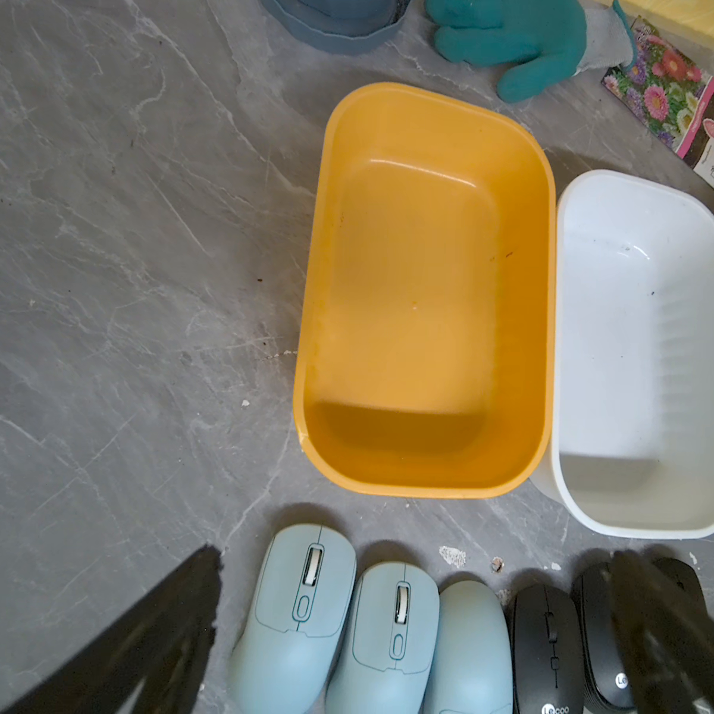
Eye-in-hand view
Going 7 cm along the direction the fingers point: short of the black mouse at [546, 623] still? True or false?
true
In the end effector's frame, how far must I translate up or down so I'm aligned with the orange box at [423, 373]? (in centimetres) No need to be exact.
down by 7 cm
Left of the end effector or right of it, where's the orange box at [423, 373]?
right
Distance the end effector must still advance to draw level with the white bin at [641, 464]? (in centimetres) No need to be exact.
20 cm
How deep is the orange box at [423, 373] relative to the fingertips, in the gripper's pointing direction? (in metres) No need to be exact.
0.20 m
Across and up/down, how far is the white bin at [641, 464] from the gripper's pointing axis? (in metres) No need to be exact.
right by 0.20 m and down by 0.15 m
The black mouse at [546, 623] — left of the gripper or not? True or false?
false
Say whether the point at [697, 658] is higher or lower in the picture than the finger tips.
lower
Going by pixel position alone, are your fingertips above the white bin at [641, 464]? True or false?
false
